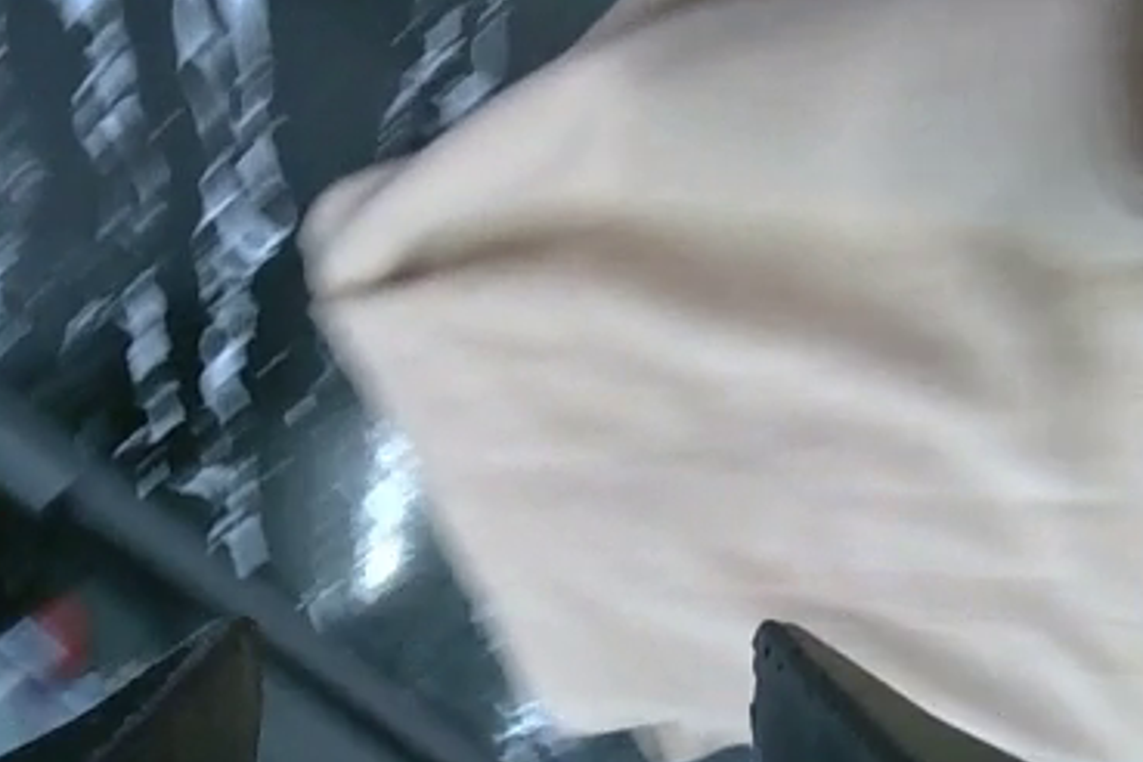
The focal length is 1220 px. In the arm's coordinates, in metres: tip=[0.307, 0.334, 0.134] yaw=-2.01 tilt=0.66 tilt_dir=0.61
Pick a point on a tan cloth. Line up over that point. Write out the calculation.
Tan cloth: pixel (918, 295)
Where the gripper would land: (789, 363)
Gap right in the picture ≈ 0.021 m
Gap up in the picture ≈ 0.019 m
Picture right, in the arm's axes = (cos(yaw), sin(yaw)) = (cos(-2.01), sin(-2.01)) = (-0.425, -0.905)
Picture up, in the arm's axes = (-sin(yaw), cos(yaw)) = (0.905, -0.425)
Move = gap right * picture right + gap up * picture up = 0.021 * (-0.425, -0.905) + 0.019 * (0.905, -0.425) = (0.008, -0.027) m
Goal = tip + move = (0.307, 0.334) + (0.008, -0.027) = (0.315, 0.307) m
Distance to move = sqrt(0.008^2 + (-0.027)^2) = 0.028 m
Lined up already (within 0.02 m)? 0.028 >= 0.02, so no
